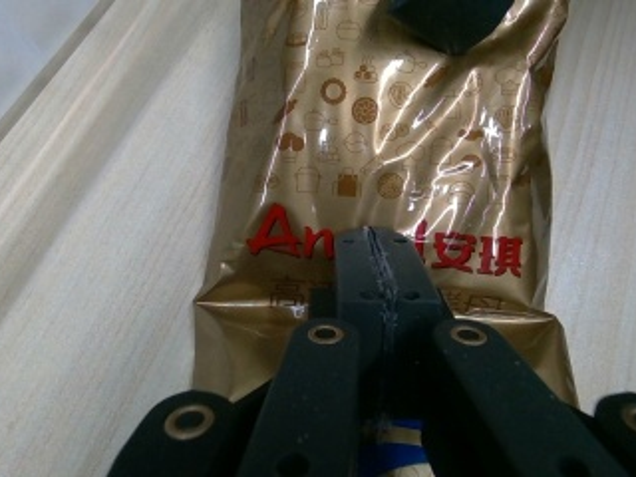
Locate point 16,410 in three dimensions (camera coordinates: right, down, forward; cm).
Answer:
(-7.2, 4.1, 10.5)

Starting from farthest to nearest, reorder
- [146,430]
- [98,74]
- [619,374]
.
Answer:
1. [98,74]
2. [619,374]
3. [146,430]

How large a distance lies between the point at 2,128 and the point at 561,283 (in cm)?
16.9

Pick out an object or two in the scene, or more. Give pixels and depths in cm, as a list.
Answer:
- packet (388,169): 9.2 cm

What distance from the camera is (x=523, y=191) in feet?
0.297

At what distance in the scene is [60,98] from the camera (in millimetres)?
133

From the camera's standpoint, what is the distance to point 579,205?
131mm

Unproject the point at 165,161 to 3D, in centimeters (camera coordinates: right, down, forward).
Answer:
(-4.5, -2.3, 12.8)

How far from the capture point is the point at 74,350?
11.0 centimetres

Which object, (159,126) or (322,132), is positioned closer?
(322,132)

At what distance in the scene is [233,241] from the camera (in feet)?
0.307

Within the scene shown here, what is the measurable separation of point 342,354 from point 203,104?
101 mm

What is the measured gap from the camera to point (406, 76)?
93 mm

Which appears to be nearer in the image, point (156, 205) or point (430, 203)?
point (430, 203)

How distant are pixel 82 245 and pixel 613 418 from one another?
0.123 metres

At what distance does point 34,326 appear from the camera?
11.1 cm

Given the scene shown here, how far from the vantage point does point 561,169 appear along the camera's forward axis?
135 mm

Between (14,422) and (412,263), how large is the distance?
0.101 metres
